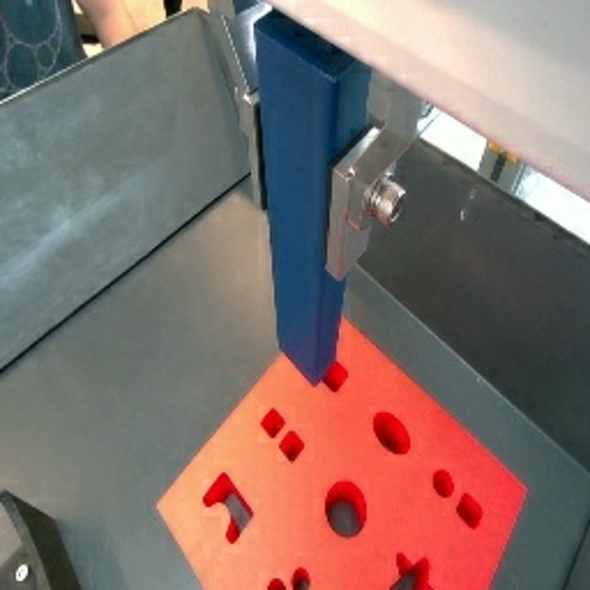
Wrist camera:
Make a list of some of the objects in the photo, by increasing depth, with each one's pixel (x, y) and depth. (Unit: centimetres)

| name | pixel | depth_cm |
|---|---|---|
| black plastic part | [42, 551] | 29.8 |
| red board with holes | [360, 480] | 31.3 |

